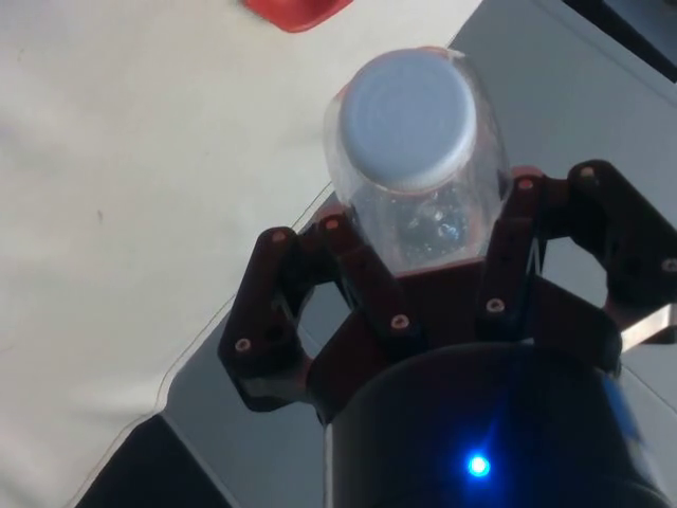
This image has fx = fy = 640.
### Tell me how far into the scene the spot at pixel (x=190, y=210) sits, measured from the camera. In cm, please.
Roughly 52.9 centimeters from the viewpoint.

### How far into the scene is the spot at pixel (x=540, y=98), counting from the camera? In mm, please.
It's roughly 1134 millimeters from the lens.

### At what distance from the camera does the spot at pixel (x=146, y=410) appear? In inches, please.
Looks like 29.0 inches.

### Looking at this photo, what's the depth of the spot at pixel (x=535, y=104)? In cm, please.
Its depth is about 113.6 centimeters.

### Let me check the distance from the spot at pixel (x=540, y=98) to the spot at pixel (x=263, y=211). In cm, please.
~70.8 centimeters

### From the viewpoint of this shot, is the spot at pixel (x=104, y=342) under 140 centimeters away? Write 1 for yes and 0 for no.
1

